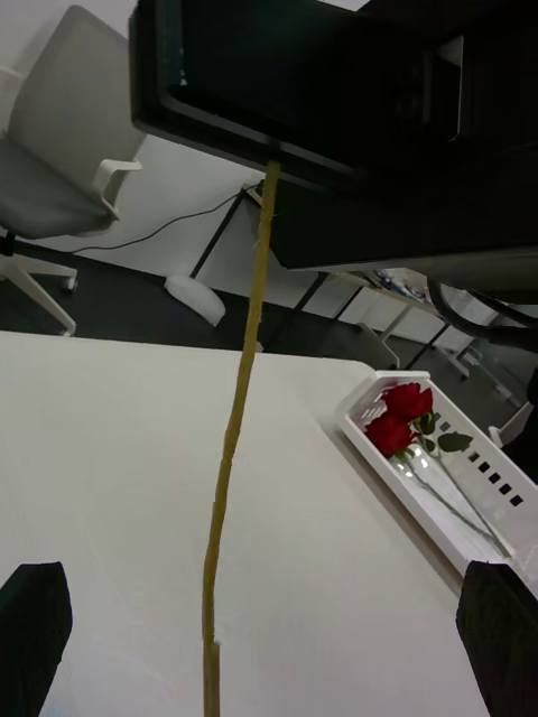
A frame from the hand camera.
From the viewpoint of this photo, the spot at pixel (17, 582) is 9 centimeters away.
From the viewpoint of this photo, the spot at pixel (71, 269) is 189 centimeters away.
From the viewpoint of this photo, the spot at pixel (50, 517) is 35 centimeters away.
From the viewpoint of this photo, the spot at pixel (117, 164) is 133 centimeters away.
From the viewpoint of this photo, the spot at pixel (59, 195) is 146 centimeters away.
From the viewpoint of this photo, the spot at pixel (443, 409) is 87 centimeters away.
